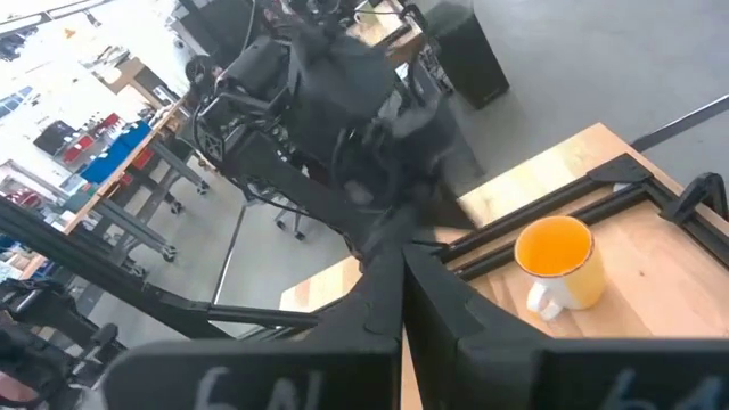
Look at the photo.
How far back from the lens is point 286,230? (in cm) 290.2 centimetres
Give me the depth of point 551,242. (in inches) 17.4 inches
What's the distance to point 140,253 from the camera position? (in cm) 479.3 centimetres
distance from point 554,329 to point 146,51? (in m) 5.269 metres
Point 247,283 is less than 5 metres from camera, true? yes
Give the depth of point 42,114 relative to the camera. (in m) 3.827 metres
